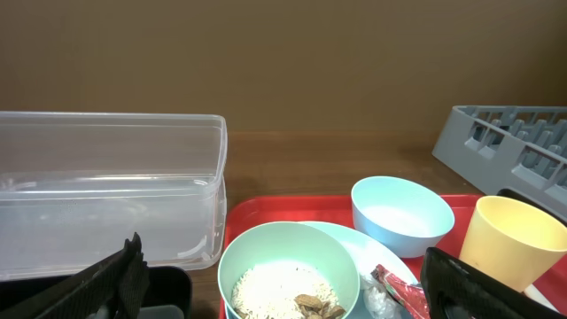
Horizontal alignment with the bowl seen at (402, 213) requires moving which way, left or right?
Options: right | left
right
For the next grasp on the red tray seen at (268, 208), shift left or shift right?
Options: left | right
left
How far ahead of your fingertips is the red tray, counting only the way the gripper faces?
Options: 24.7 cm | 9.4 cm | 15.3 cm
24.7 cm
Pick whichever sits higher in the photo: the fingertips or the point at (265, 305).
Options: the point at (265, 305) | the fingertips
the fingertips
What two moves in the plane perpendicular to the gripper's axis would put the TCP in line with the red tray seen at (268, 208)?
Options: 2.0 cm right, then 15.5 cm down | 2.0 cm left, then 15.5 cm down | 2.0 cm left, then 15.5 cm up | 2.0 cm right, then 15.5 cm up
2.0 cm left, then 15.5 cm down
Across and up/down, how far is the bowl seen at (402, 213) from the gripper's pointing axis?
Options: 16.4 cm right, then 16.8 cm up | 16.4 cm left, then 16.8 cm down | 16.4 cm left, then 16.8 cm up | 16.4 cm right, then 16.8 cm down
16.4 cm right, then 16.8 cm down
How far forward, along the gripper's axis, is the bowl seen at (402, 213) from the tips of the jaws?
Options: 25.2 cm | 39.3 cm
25.2 cm
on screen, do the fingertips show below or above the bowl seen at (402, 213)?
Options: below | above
below
